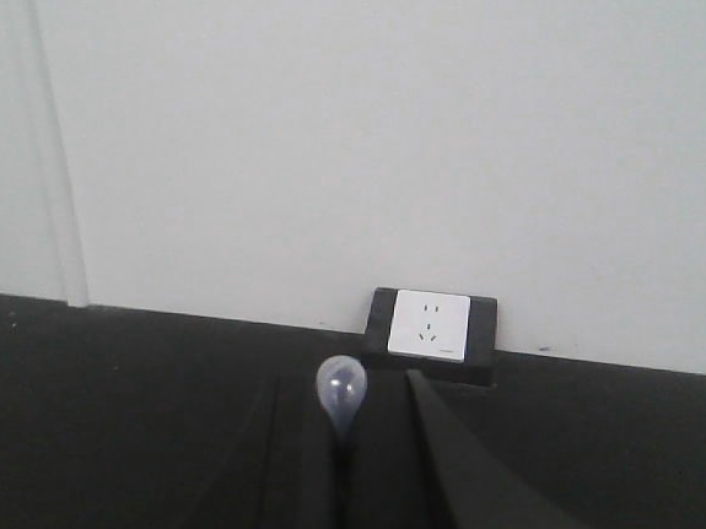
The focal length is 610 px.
Estimate the camera's range to the spot at column 441, row 151. The z-distance from the camera to the spot at column 441, row 151 is 0.686 metres.
Need depth of the spot at column 190, row 420 from the camera. Judging by eye, the spot at column 190, row 420 is 0.603 metres from the camera.
What is the distance between the camera and the spot at column 580, row 480? Relative to the camera, the spot at column 580, row 480 sits at a depth of 0.532 metres.
Can you estimate how far the spot at column 96, row 397 is from the spot at column 635, row 438? Going straight from the spot at column 635, row 438 to the spot at column 96, row 397 covers 0.544 metres.
